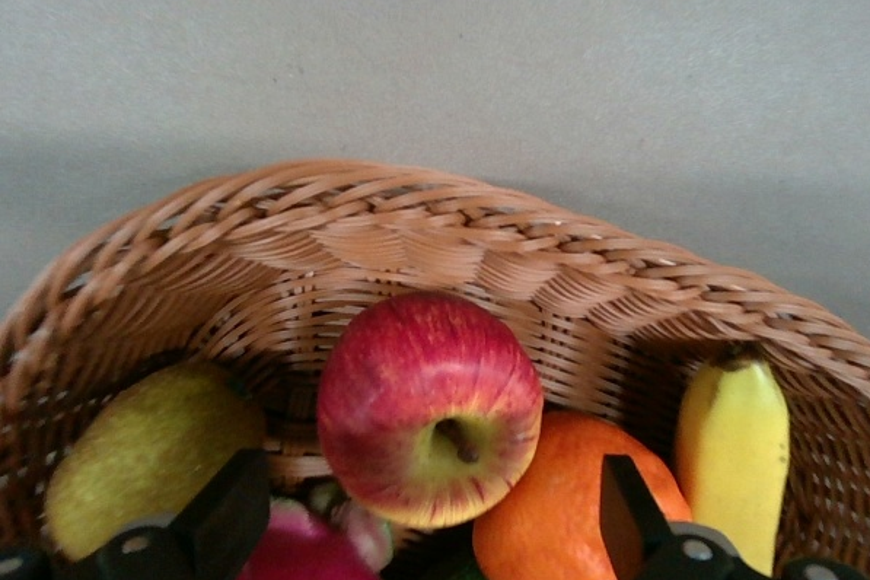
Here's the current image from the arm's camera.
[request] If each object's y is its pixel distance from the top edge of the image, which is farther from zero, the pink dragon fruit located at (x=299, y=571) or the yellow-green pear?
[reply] the pink dragon fruit
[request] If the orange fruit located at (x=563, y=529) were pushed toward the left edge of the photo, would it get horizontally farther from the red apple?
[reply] no
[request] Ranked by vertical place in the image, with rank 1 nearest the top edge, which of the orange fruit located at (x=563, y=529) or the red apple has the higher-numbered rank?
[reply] the orange fruit
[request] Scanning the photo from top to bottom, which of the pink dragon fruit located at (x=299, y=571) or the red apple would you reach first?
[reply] the red apple
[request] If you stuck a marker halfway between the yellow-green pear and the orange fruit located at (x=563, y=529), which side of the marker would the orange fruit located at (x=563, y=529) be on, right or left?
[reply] right
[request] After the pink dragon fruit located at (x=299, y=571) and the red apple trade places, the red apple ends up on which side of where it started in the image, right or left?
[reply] left
